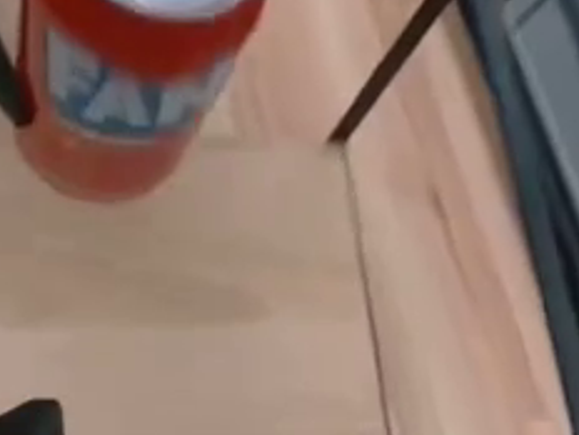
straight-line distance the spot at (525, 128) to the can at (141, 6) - 15.4 cm
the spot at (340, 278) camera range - 39.8 cm
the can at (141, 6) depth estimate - 19.6 cm
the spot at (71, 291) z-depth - 35.4 cm
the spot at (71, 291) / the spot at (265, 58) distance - 21.8 cm
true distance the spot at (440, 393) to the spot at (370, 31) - 24.6 cm
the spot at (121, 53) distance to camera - 20.5 cm
